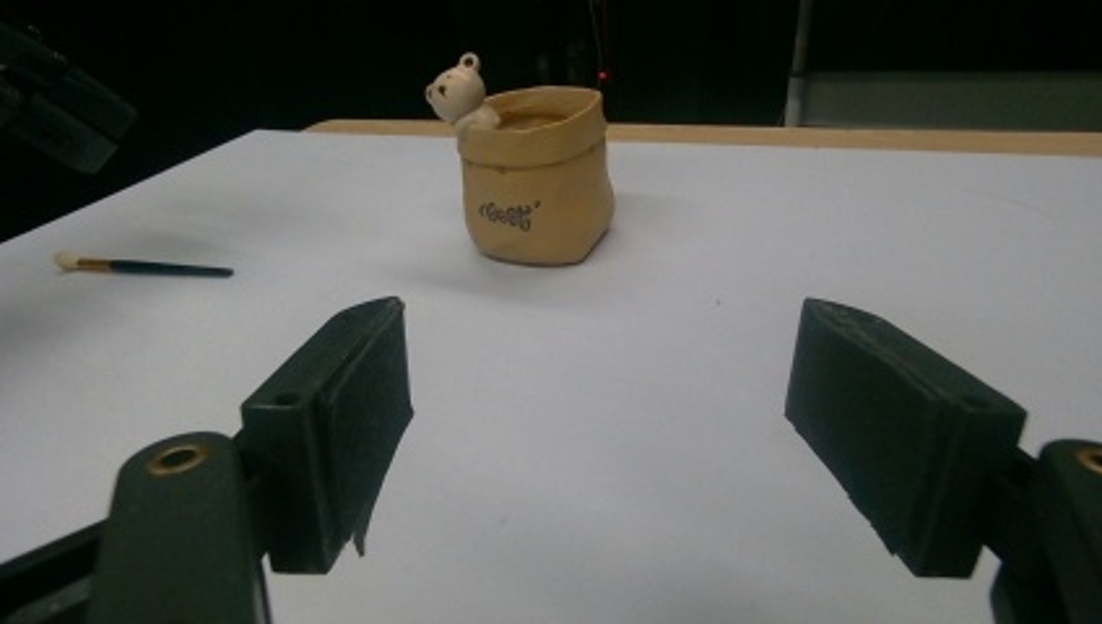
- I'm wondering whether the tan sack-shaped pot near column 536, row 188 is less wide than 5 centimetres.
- No.
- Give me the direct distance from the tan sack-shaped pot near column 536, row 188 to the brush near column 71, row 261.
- About 370 millimetres.
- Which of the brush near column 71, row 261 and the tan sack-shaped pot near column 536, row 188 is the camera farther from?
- The brush is further.
